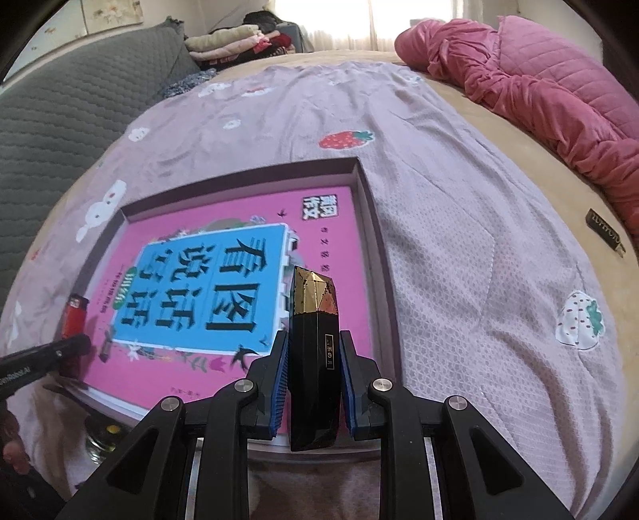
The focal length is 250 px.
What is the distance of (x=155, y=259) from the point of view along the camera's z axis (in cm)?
20.8

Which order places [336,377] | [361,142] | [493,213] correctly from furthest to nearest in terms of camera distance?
[361,142]
[493,213]
[336,377]

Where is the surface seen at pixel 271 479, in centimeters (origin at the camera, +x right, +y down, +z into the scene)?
(-2.5, 11.9, 10.5)

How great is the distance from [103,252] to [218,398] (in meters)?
0.28

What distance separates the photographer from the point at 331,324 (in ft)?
0.35

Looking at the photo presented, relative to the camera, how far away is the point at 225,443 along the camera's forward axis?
50mm

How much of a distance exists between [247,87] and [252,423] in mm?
765

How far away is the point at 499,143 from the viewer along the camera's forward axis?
29.5 cm

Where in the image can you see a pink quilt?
(539, 80)

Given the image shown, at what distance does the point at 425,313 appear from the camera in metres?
0.14

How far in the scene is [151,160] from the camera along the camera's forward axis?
0.36 m

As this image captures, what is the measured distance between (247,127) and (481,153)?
367 millimetres

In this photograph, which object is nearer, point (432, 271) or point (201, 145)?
point (432, 271)

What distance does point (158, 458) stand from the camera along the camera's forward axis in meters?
0.04

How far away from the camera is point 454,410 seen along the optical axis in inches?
2.38

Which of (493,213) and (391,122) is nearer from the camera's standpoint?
(493,213)

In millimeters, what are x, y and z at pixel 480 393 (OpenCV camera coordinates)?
(99, 72, 111)

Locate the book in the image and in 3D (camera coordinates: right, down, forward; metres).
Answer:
(208,288), at (-0.083, 0.011, 0.178)

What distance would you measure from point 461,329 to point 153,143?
2.104ft

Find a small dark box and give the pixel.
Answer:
(605, 234)
